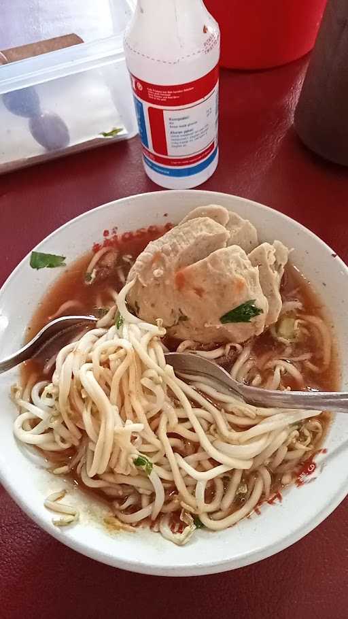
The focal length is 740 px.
<question>Before I do anything, I need to know how wide the noodle soup near (166, 412) is. Measure in cm. Format: JSON</question>
<answer>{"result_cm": 16.4}</answer>
<question>From the image, estimate how long the chopped green onion near (242, 313) really is. Measure in cm. Format: JSON</question>
<answer>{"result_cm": 2.2}</answer>
<question>The chopped green onion near (242, 313): how wide? Measure in cm. Format: JSON</question>
<answer>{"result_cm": 0.9}</answer>
<question>the depth at the sliced meatball near (169, 267)? Measure in cm. Format: JSON</question>
<answer>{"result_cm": 40.5}</answer>
